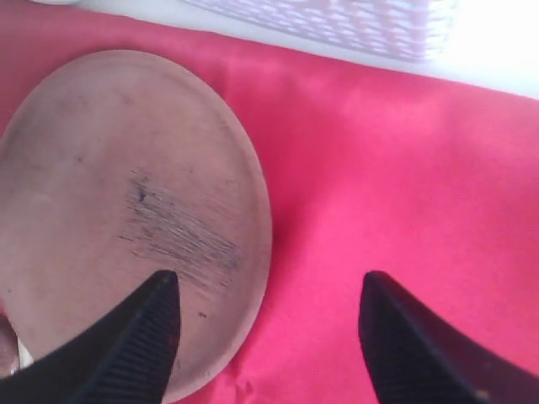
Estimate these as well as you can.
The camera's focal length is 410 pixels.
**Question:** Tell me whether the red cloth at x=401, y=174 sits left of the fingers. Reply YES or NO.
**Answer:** NO

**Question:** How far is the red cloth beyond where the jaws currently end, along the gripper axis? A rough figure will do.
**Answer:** 3 cm

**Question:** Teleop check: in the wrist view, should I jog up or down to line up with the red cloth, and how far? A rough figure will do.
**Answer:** up by 3 cm

